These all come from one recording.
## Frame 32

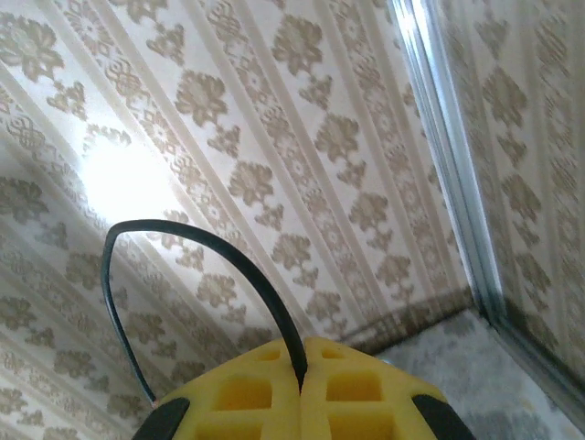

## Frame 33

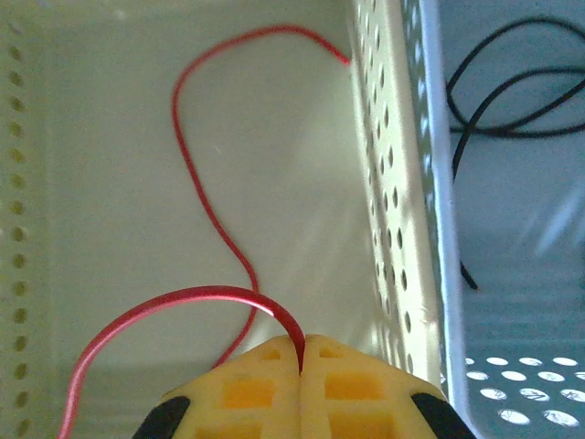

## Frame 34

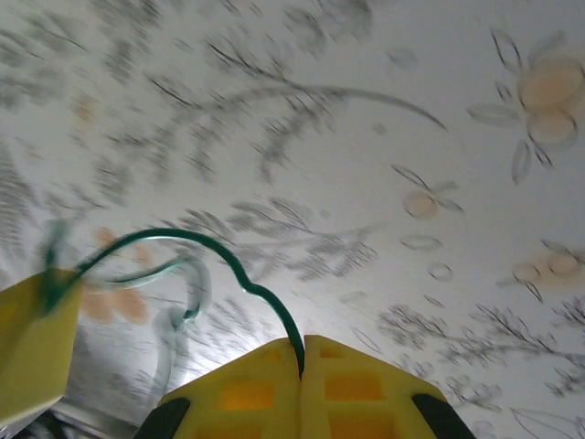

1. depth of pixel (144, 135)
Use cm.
14.9
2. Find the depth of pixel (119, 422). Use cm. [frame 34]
27.9
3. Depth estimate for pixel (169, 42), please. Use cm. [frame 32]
42.5
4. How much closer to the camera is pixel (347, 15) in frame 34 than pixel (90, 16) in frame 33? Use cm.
11.4
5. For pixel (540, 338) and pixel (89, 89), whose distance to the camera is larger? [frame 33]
pixel (89, 89)
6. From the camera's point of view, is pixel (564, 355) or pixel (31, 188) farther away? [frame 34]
pixel (31, 188)
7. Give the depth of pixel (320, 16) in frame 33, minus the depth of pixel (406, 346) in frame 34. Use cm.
7.4
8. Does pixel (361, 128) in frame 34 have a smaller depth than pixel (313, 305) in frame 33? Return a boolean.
True
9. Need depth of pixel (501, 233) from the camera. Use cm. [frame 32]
54.3
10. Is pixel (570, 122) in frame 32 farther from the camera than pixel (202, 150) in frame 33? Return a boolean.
True
